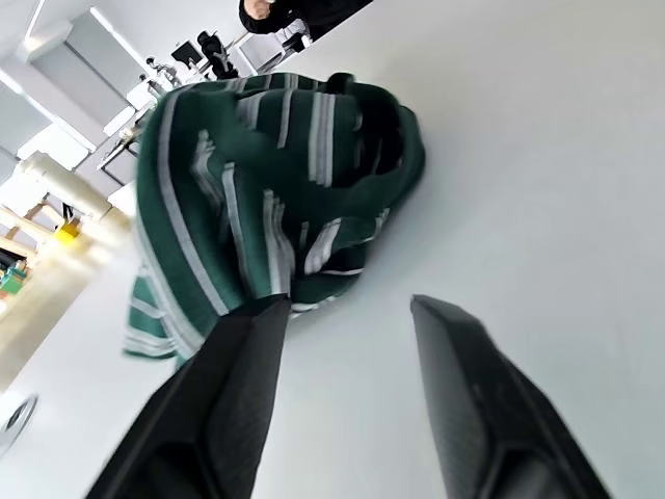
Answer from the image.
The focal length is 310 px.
What depth would a depth sensor at the camera report for pixel column 278, row 279?
It's 15.5 cm away.
what's the real distance pixel column 218, row 241 to pixel column 269, row 227
Somewhere around 2.7 cm.
Is pixel column 320, row 232 in excess of 9 cm from the lens? Reply YES or NO.
YES
which is nearer, pixel column 309, row 111 or pixel column 269, row 227
Pixel column 269, row 227 is nearer.
i need the depth for pixel column 218, row 241
Approximately 15.8 cm.
Let me know the depth of pixel column 328, row 307.
It's 17.3 cm away.
Compute the depth of pixel column 162, row 190 in camera coordinates.
Roughly 15.2 cm.
